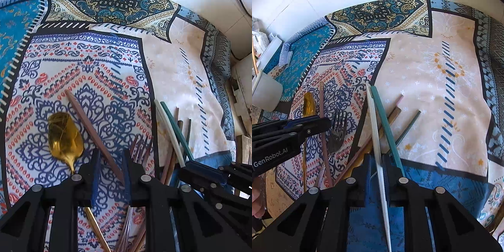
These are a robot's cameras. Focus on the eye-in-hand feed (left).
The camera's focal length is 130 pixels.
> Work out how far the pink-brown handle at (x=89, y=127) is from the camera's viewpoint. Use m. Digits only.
0.129
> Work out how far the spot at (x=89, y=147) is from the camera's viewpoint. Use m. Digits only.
0.127
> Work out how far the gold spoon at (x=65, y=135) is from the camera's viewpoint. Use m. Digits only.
0.106
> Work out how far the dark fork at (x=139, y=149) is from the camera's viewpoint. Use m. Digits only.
0.145
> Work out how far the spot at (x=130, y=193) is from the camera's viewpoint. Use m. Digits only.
0.071
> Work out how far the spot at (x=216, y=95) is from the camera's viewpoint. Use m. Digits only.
0.233
